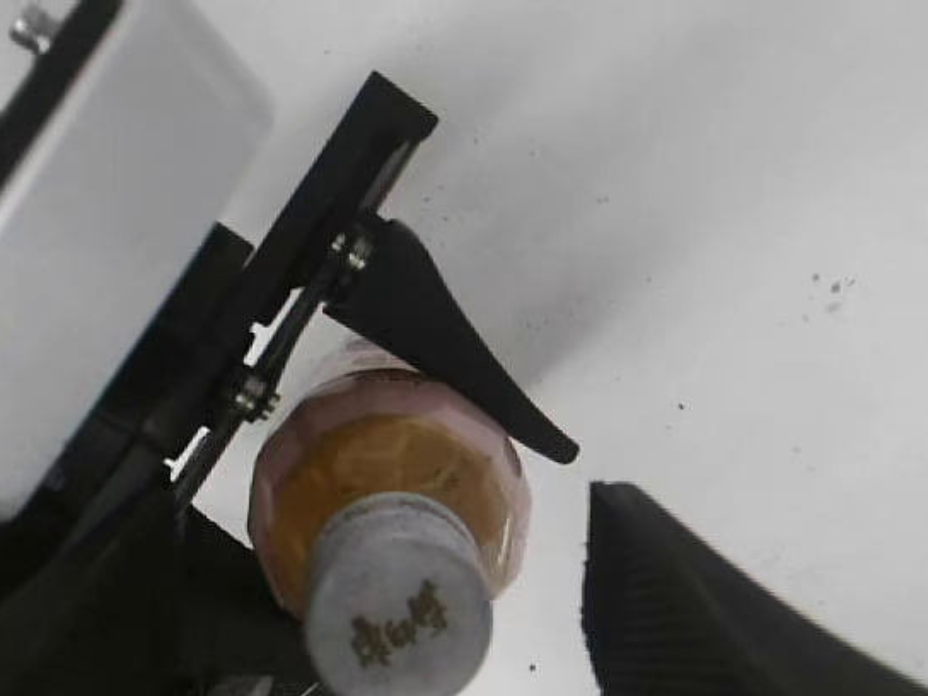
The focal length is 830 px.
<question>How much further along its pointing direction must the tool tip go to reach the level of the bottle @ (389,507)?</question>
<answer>11 millimetres.</answer>
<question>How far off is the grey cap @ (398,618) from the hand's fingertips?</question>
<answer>9 millimetres.</answer>
